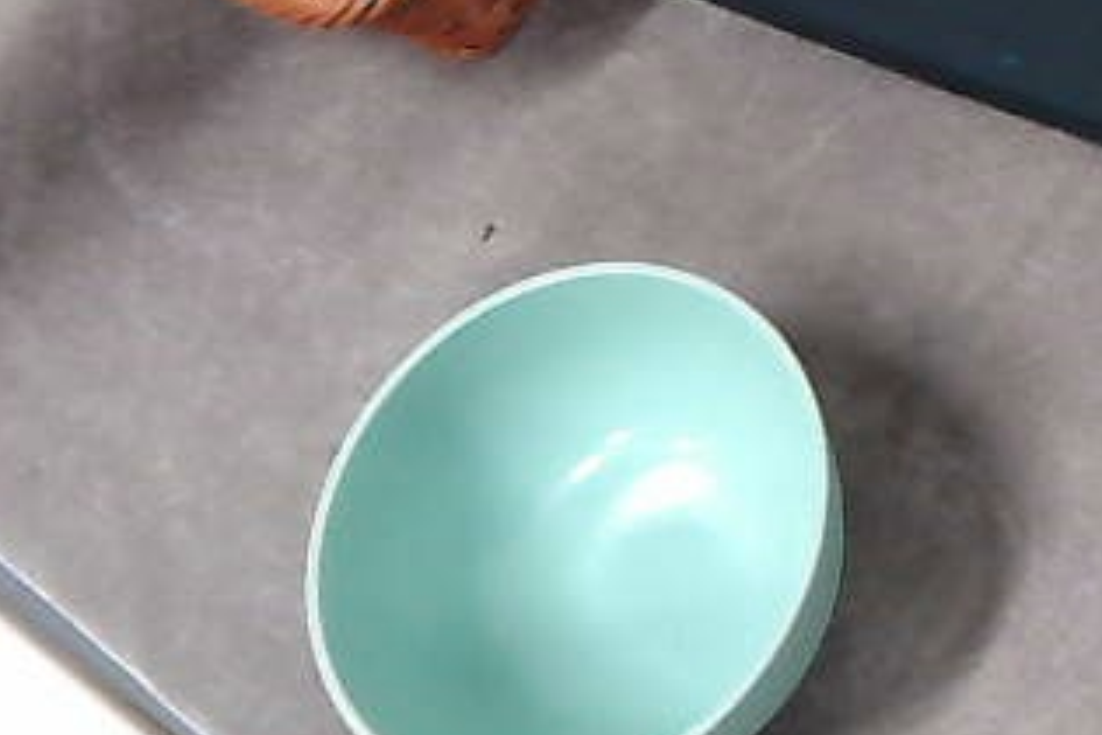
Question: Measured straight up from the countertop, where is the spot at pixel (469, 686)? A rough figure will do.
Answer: It's 27 mm up.

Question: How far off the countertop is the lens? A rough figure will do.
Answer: It's 320 mm up.

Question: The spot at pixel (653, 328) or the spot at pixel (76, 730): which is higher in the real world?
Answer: It's the spot at pixel (653, 328).

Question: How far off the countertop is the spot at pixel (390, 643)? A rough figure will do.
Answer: Its height is 43 mm.

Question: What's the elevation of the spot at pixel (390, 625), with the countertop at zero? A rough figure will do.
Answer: Its height is 42 mm.

